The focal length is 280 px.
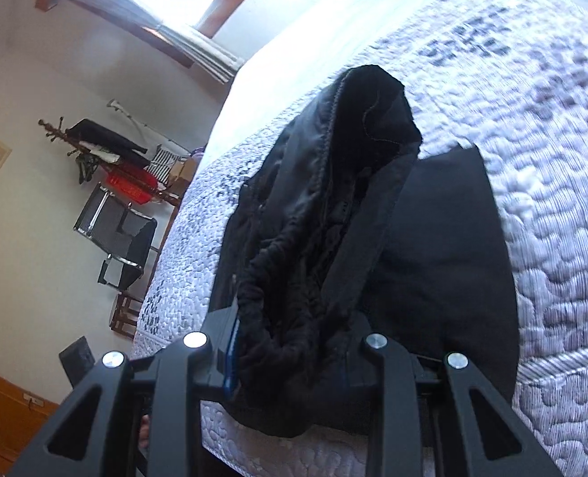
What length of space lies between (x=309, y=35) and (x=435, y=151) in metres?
0.966

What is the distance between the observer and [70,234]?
71.46 inches

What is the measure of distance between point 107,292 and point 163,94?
1.960 metres

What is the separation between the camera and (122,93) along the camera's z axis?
2.130 meters

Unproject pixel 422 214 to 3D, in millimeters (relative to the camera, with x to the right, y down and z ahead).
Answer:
(91, -16, 179)

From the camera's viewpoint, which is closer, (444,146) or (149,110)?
(444,146)

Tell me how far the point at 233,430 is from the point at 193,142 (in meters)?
3.031

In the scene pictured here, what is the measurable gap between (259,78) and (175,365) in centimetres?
127.2

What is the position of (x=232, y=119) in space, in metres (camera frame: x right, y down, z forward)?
(-0.265, -0.514, 1.090)

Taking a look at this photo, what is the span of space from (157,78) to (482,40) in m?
2.725

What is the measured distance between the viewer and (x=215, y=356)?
0.256 feet

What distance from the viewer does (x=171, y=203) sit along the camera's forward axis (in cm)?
244.5

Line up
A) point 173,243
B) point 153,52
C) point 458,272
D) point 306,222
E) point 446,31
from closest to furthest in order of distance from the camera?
point 306,222
point 458,272
point 446,31
point 173,243
point 153,52

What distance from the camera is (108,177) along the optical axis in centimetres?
201.6

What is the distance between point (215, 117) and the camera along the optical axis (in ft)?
8.374

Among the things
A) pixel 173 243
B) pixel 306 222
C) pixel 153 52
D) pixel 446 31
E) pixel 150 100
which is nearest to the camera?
pixel 306 222

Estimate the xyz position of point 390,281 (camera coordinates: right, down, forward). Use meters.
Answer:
(0.067, 0.030, 0.182)

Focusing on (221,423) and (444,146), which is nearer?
(444,146)

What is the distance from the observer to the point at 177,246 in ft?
2.728

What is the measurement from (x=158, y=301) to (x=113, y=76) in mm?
2594

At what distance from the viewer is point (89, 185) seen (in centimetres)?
199.0

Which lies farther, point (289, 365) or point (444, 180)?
point (444, 180)

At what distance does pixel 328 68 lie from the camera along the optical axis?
0.624 metres
